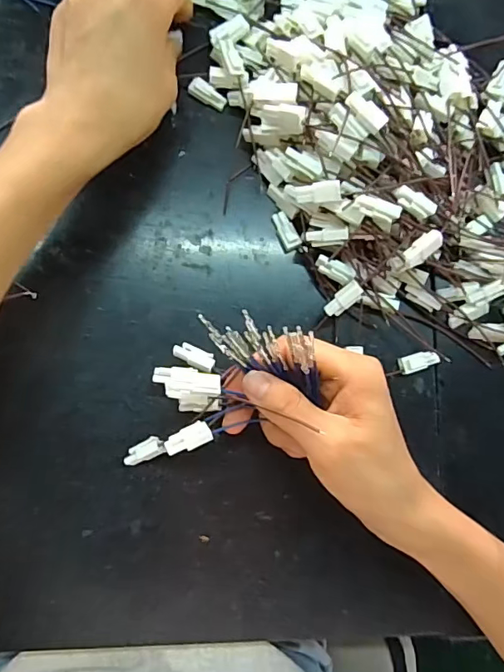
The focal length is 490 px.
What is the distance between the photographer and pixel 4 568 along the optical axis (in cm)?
28.4

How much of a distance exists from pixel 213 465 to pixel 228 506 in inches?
1.04

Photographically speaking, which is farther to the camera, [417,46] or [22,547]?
[417,46]

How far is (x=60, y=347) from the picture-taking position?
0.300m

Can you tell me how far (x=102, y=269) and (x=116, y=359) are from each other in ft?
0.189

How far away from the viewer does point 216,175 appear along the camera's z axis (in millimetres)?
321

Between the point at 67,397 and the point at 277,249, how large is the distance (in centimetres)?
15.9

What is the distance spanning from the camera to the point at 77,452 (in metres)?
0.294

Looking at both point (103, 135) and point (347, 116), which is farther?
point (347, 116)

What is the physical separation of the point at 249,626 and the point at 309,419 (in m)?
0.144

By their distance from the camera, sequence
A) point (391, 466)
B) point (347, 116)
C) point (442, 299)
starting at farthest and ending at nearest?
point (442, 299) → point (347, 116) → point (391, 466)

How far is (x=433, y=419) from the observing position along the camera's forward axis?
314 mm

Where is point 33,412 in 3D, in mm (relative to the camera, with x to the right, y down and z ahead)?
(-131, 46, 293)

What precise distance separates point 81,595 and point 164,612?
0.049m

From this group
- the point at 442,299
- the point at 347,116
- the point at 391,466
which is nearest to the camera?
the point at 391,466

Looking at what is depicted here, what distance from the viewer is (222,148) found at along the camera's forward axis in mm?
322

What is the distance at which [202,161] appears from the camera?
321mm

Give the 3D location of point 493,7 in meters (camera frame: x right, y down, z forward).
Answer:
(0.192, -0.261, 0.394)

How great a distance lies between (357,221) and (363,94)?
70 millimetres

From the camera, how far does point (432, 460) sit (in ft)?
1.018

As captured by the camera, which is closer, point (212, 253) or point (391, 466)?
point (391, 466)

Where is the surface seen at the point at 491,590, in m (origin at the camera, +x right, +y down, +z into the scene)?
(0.127, 0.134, 0.260)

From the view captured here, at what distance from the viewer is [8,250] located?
0.241 m
